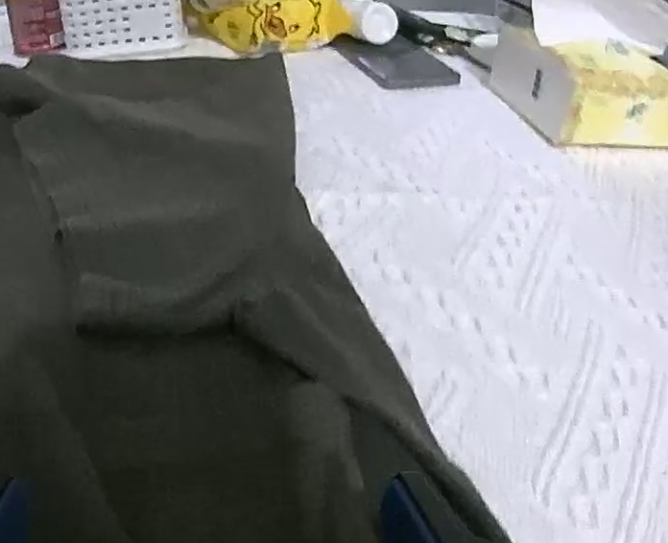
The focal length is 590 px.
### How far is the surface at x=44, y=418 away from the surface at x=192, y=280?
7.5 centimeters

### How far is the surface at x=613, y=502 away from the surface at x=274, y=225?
16.3 centimeters

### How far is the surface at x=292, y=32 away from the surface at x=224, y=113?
13.8 centimeters

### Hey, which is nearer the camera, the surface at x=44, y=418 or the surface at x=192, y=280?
the surface at x=44, y=418

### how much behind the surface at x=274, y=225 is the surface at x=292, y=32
17.8 centimeters

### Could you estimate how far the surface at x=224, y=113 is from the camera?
31.5 centimeters

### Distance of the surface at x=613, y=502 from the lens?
16.8 centimeters

